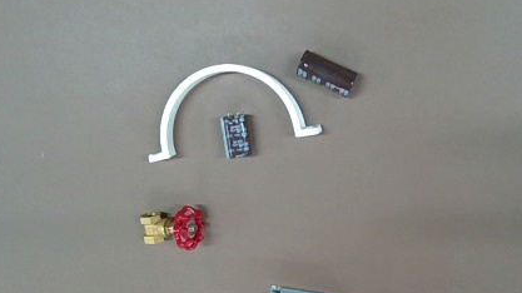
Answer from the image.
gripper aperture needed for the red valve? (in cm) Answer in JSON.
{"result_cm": 3.5}
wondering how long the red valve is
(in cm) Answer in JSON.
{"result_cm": 5.0}
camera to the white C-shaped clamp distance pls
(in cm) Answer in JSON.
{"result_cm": 55.1}
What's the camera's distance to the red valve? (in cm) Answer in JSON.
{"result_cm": 56.6}
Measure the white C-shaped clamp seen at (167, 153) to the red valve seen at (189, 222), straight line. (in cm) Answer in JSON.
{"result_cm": 8.3}
